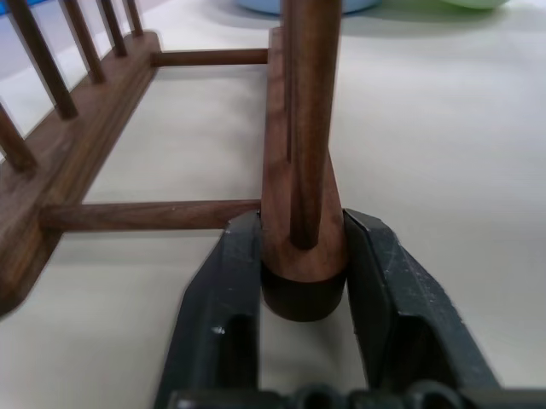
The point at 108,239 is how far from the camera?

13.1 cm

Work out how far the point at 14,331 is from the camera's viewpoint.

10.2 cm

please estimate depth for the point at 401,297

6.3 cm

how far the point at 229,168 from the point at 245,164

0.8 cm

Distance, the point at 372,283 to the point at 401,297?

0.7 cm

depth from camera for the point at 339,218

9.1 cm

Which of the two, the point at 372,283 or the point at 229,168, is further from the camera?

the point at 229,168

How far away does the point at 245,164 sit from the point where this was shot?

16.0 cm

